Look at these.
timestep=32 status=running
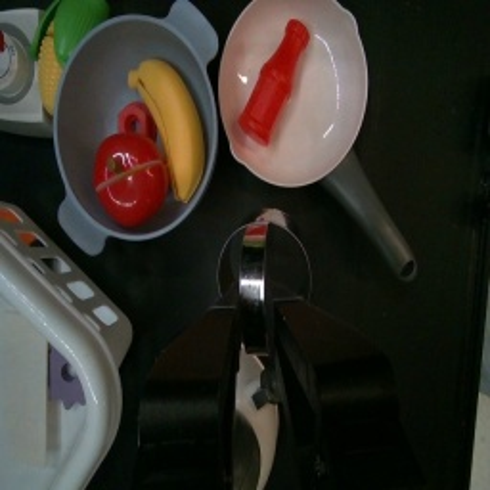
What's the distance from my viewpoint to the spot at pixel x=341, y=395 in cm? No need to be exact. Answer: 7
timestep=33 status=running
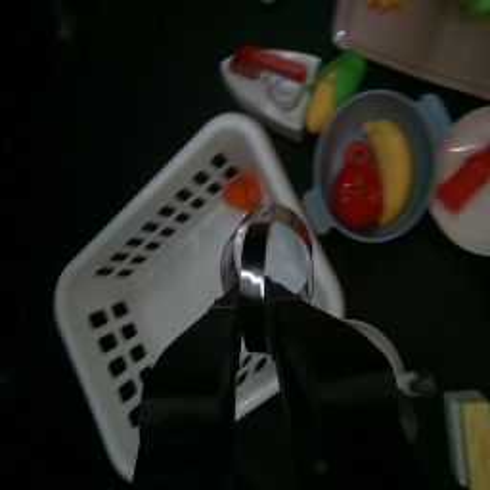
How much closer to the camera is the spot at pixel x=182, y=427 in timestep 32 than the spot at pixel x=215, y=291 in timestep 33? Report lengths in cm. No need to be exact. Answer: 33
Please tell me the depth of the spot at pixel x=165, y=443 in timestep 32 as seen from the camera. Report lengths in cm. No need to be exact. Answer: 7
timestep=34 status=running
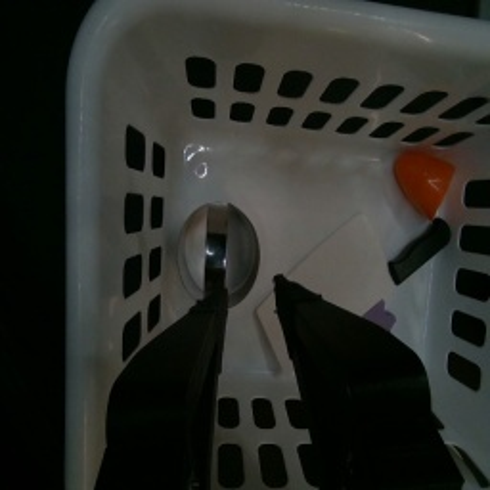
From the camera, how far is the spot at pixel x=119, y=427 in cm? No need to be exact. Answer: 7
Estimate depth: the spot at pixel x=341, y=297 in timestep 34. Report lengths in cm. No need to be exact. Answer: 24
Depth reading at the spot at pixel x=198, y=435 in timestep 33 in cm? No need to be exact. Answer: 7
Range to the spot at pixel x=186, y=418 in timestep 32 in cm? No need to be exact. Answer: 7
